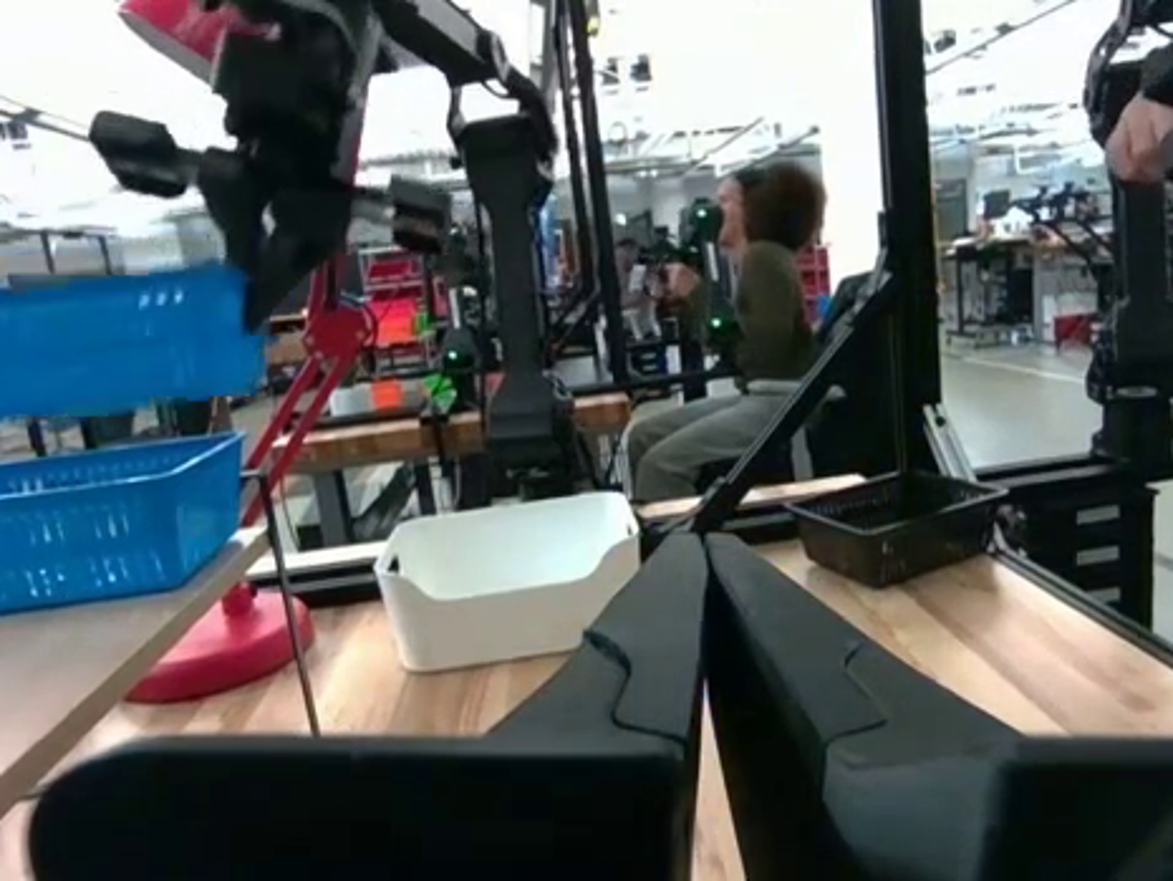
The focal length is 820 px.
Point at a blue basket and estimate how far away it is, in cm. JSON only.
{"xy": [64, 528], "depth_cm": 38.1}
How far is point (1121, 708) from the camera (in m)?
0.458
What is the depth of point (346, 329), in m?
0.666
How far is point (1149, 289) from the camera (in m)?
0.781
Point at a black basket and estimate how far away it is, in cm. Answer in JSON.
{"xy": [899, 526], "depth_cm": 64.3}
